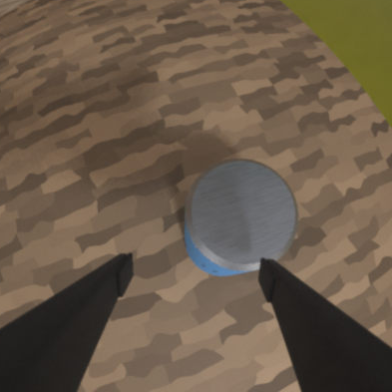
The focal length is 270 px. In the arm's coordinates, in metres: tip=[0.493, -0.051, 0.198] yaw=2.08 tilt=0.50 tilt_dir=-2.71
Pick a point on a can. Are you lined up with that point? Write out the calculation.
Can: pixel (238, 217)
Spot straight below the gripper: (190, 275)
Error right in the image ≈ 0.025 m
Error up in the image ≈ 0.033 m
Image right, in the arm's axes = (cos(yaw), sin(yaw)) = (cos(2.08), sin(2.08)) = (-0.487, 0.873)
Image up, in the arm's axes = (-sin(yaw), cos(yaw)) = (-0.873, -0.487)
Move = error right × image right + error up × image up = 0.025 × (-0.487, 0.873) + 0.033 × (-0.873, -0.487) = (-0.041, 0.006) m
New position = tip + move = (0.493, -0.051) + (-0.041, 0.006) = (0.452, -0.045) m
Distance to move = √((-0.041)² + 0.006²) = 0.041 m
Lined up (within 0.02 m)? 0.041 ≥ 0.02, so no
